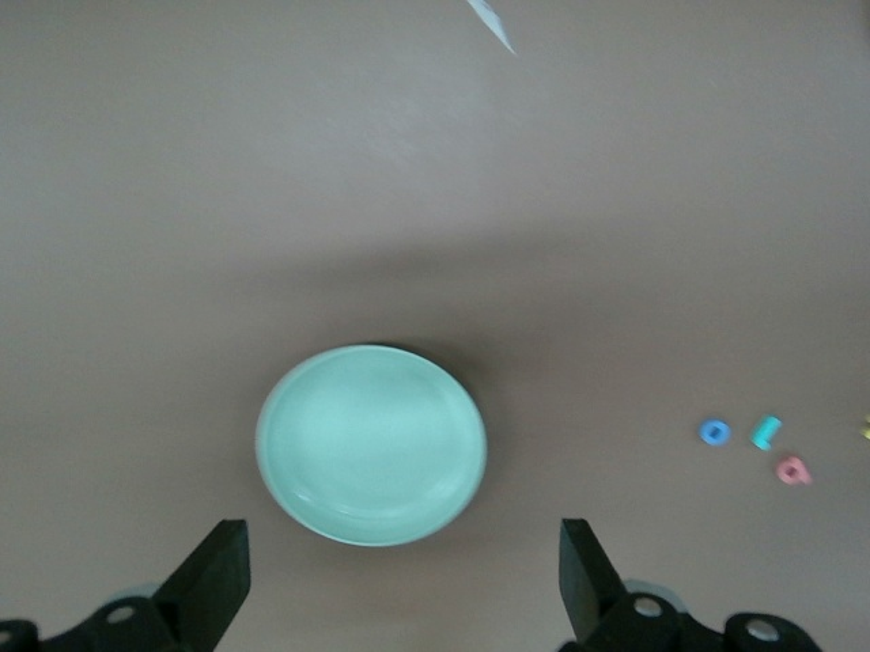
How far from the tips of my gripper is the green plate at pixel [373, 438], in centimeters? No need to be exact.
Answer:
Around 33 centimeters.
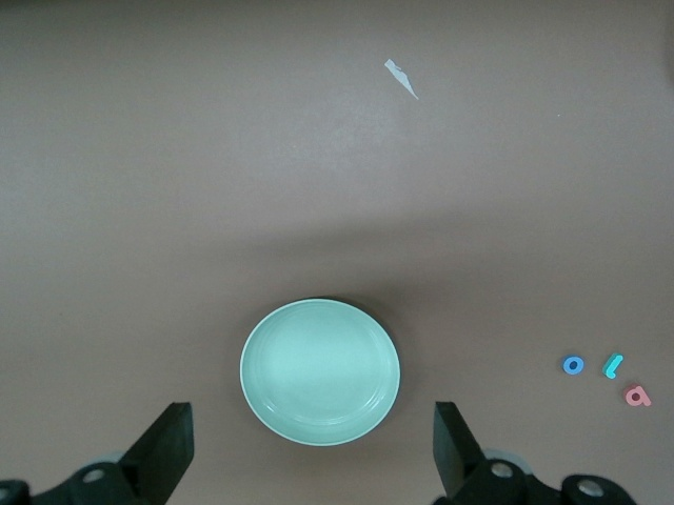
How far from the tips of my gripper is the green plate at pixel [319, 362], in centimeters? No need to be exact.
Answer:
Around 37 centimeters.
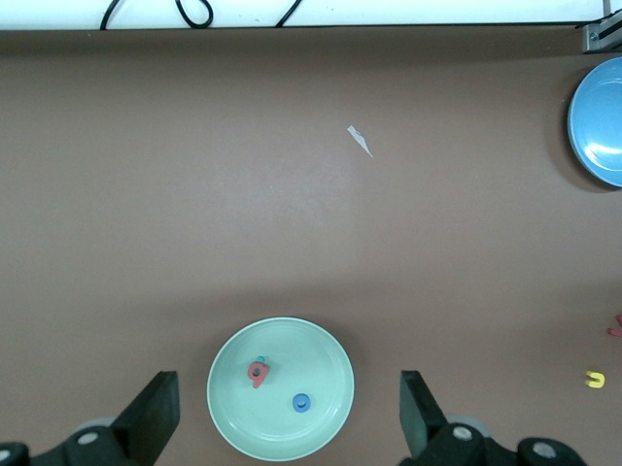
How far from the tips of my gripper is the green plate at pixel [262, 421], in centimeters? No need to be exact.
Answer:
Around 42 centimeters.
